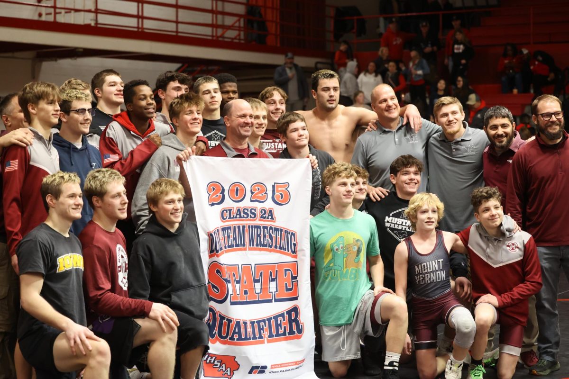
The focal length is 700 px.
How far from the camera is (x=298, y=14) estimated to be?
2080 centimetres

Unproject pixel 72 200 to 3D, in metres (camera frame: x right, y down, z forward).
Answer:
(-1.31, 0.07, 4.36)

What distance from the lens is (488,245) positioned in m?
5.59

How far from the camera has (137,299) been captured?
456 cm

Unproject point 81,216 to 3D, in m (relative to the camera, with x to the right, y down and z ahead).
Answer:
(-1.45, 0.19, 5.02)

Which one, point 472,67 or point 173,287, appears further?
point 472,67

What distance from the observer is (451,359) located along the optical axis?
17.5 feet

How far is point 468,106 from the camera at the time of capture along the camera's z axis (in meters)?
15.2

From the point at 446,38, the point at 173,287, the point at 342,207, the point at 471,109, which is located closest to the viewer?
the point at 173,287

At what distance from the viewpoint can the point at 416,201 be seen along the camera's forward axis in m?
5.53

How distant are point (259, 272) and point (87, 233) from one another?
1345 millimetres

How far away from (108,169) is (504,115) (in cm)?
331

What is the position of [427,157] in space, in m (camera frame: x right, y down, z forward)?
(1.31, -0.29, 6.44)

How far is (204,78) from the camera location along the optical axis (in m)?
6.46

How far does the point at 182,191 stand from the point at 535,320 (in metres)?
3.23

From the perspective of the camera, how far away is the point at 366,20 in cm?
2322

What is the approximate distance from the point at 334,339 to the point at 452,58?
41.3 feet

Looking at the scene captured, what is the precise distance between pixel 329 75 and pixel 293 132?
0.97 meters

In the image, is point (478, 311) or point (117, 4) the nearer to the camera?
point (478, 311)

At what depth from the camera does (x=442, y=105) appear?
20.4 feet

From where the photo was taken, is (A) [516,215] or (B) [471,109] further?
(B) [471,109]

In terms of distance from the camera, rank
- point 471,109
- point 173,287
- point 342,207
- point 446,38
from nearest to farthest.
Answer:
1. point 173,287
2. point 342,207
3. point 471,109
4. point 446,38

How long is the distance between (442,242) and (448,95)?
11843 millimetres
